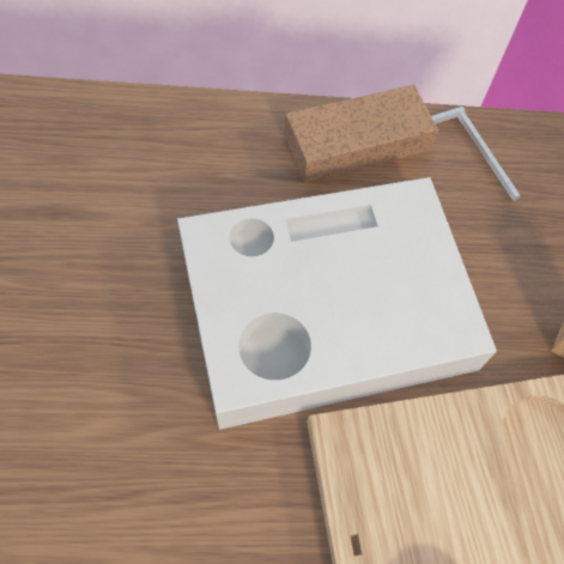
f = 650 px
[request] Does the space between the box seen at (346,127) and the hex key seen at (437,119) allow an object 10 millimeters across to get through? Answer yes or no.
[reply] no
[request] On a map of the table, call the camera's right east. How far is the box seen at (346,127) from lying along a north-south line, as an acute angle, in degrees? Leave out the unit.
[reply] 67
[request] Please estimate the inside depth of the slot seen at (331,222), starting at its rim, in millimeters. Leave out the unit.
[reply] 6
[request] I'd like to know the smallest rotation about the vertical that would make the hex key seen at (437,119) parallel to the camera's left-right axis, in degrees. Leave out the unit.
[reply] 67
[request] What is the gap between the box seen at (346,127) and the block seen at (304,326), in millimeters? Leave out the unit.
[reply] 34
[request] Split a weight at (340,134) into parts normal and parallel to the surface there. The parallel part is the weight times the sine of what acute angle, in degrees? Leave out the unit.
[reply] 0
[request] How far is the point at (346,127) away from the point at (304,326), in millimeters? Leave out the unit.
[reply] 158
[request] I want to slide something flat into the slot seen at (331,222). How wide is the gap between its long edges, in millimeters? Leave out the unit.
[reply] 17
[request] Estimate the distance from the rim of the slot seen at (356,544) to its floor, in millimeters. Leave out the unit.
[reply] 8
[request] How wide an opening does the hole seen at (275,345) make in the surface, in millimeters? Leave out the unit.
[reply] 41
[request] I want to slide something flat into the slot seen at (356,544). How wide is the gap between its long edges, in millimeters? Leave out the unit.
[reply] 5
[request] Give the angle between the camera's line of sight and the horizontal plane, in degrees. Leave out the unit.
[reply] 63
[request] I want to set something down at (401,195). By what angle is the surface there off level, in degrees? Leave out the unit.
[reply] 0
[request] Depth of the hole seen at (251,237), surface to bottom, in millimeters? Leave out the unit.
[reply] 13
